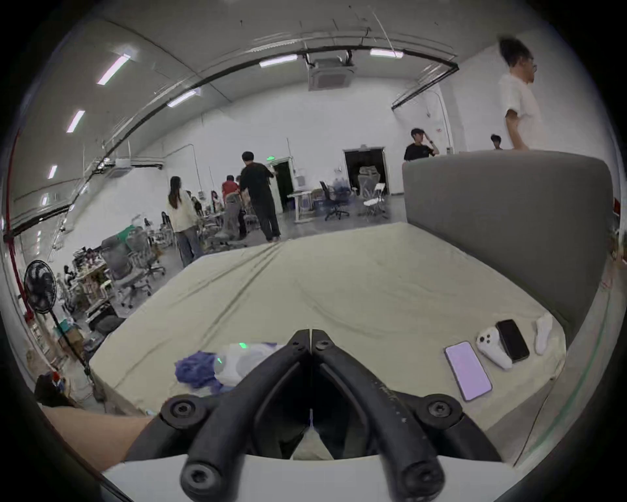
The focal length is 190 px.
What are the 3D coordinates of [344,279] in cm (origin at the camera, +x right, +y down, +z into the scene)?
(13.2, 12.4, 79.6)

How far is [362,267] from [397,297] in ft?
0.945

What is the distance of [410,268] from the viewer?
0.767 meters

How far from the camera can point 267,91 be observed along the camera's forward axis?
543.4cm

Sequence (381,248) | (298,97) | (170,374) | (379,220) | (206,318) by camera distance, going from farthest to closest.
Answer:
(298,97) → (379,220) → (381,248) → (206,318) → (170,374)

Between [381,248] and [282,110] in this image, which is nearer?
[381,248]

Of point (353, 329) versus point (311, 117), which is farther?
point (311, 117)

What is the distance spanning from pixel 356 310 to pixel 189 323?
69.3 centimetres

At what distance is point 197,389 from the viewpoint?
0.348 m

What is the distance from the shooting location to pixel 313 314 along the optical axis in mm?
620

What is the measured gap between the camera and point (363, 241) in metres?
1.215

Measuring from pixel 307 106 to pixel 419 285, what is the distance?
7546 millimetres

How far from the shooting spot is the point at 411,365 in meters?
0.353

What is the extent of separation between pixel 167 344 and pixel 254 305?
1.389ft

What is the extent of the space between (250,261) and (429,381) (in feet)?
3.833

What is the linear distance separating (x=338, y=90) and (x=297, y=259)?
7.440 m

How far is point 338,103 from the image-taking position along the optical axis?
17.925 ft

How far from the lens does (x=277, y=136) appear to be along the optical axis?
6.169 metres

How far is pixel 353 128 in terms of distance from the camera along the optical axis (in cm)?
578.1

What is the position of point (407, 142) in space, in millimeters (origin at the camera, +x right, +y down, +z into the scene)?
(3514, -4109, 5638)

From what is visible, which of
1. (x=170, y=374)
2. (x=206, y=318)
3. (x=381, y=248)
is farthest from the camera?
(x=381, y=248)

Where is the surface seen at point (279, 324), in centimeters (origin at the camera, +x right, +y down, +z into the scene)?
(-11.8, 24.9, 59.9)

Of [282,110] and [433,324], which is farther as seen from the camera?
[282,110]
